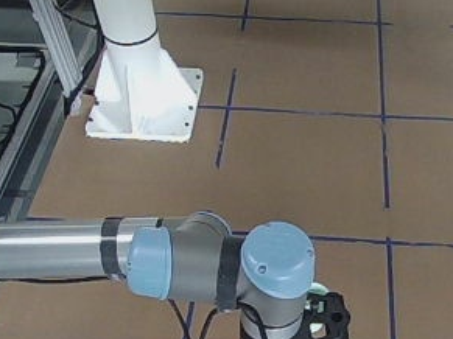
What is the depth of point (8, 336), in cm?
110.5
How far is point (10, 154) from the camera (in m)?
2.412
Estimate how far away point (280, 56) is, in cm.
161.1
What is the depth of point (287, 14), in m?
1.722
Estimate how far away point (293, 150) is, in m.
1.397
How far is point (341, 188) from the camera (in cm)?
132.4
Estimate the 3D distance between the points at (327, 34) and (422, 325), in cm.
96.3
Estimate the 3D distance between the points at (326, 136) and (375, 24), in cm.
50.4
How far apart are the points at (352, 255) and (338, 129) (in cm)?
38.6
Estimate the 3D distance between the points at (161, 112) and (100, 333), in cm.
59.7
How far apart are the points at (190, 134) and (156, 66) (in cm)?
17.6
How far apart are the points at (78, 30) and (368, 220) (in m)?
0.804
